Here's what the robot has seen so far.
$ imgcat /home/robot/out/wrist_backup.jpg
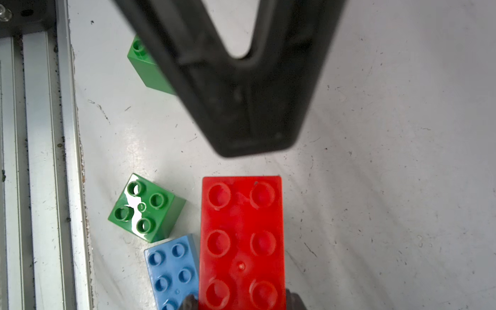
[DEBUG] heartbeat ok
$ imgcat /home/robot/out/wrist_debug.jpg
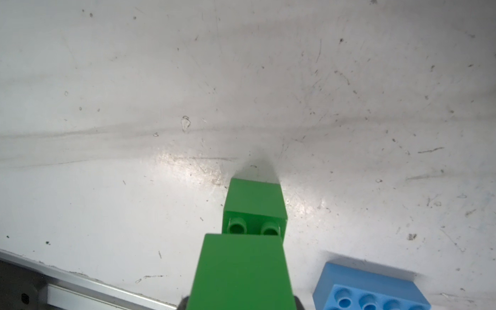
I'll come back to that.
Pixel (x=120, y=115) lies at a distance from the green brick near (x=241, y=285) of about 118 mm.
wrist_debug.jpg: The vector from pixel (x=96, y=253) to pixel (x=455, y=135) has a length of 245 mm.
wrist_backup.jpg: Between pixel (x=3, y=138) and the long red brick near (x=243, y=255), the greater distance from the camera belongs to pixel (x=3, y=138).
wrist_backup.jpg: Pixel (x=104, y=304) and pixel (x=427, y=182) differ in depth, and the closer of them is pixel (x=104, y=304).
